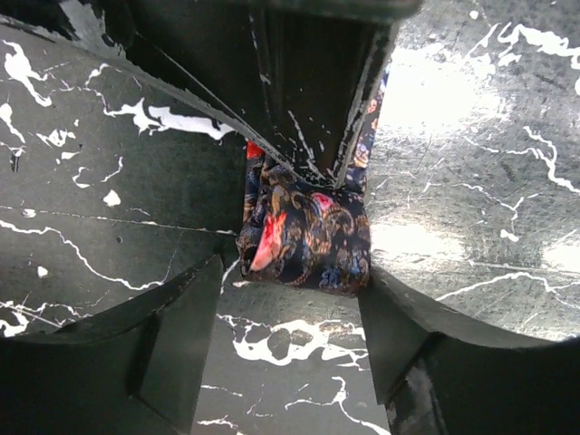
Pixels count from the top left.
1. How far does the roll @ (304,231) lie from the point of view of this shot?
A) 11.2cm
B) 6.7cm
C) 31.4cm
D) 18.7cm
A) 11.2cm
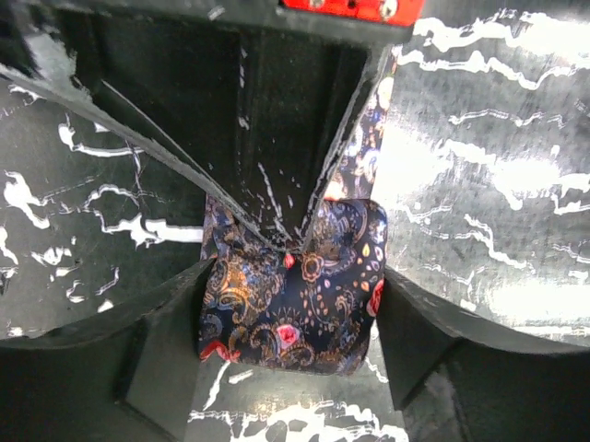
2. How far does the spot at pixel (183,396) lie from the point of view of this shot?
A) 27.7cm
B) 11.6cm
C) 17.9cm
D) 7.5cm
B) 11.6cm
